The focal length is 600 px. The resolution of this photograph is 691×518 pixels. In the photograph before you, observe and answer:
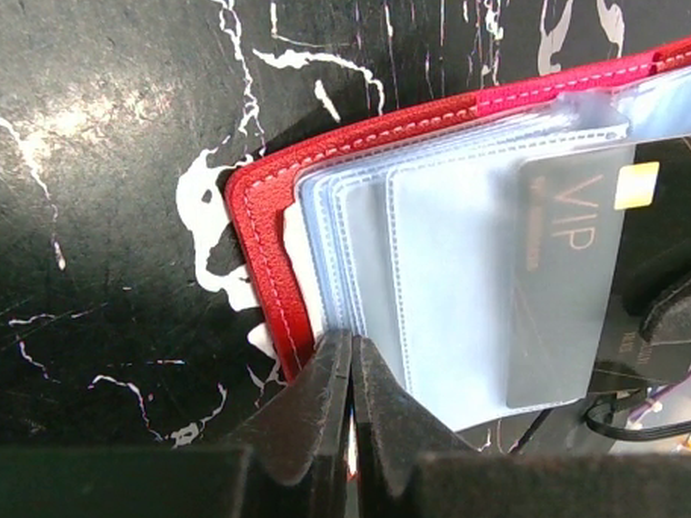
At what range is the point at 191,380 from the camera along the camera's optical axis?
4.88 inches

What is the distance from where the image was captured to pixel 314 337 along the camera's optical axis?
13.8 cm

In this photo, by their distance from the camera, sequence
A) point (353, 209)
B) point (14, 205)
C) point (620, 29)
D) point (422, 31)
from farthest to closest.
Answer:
1. point (620, 29)
2. point (422, 31)
3. point (353, 209)
4. point (14, 205)

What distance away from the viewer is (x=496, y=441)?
0.855ft

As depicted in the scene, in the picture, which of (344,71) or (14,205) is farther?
(344,71)

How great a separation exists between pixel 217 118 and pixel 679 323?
4.54 inches

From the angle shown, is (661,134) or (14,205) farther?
(661,134)

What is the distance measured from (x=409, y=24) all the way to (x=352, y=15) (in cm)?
1.9

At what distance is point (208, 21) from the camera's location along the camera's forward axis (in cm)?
10.3

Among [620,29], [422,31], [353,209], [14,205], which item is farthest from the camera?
[620,29]

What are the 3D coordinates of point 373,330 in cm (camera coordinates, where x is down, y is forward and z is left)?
(1.7, 14.1, -0.7)

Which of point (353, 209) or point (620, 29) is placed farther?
point (620, 29)

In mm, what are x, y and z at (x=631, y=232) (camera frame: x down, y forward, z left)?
(-6, 134, -65)

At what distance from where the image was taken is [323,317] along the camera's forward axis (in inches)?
5.43

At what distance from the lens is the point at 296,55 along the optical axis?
0.118m

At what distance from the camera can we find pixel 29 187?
9.0cm

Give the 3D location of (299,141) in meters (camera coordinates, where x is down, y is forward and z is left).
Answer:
(-0.025, 0.126, 0.010)

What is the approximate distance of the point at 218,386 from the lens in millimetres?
130

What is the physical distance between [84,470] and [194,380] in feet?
0.310

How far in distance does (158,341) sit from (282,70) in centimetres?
5.8

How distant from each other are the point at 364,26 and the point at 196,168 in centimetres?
5.0

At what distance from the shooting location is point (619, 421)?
0.420 meters

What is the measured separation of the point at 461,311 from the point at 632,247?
0.139 feet
